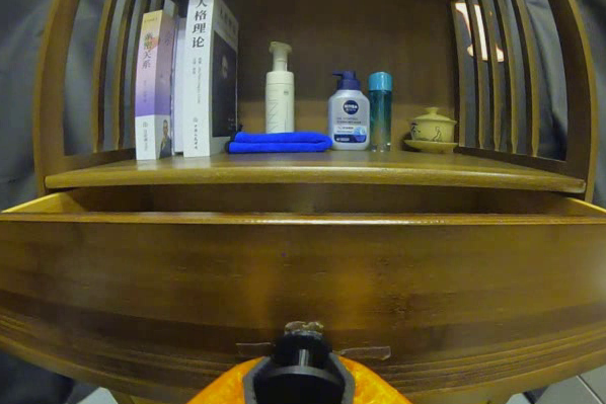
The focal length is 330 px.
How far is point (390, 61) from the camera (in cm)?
51.5
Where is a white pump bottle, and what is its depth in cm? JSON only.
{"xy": [280, 90], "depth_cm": 44.6}
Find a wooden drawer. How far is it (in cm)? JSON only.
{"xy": [310, 277], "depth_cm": 14.3}
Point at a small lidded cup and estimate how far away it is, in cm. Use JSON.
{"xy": [432, 128], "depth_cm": 46.8}
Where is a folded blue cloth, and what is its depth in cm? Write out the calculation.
Location: (280, 142)
Endpoints: (229, 142), (332, 142)
Size in the image = 332 − 229 = 103 px
Physical size ≈ 13.4 cm
Distance = focal length × physical size / size in the image = 330 × 13.4 / 103 = 42.9 cm
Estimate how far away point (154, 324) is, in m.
0.16
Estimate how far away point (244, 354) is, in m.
0.16
